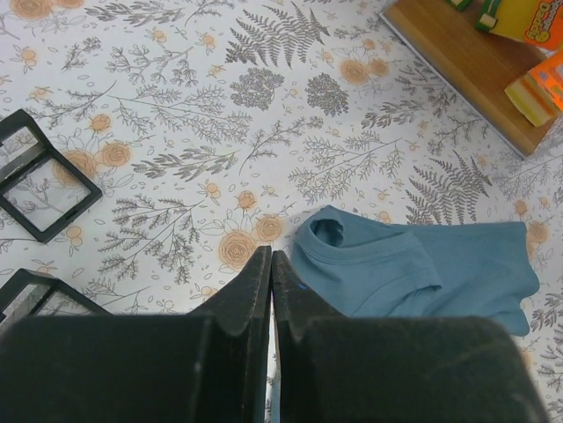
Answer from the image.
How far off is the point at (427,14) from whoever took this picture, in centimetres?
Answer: It's about 51.2 cm away.
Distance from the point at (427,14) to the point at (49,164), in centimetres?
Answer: Just about 54.5 cm.
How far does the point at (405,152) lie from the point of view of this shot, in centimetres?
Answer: I'd say 44.4 cm.
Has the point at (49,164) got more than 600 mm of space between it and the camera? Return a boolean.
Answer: false
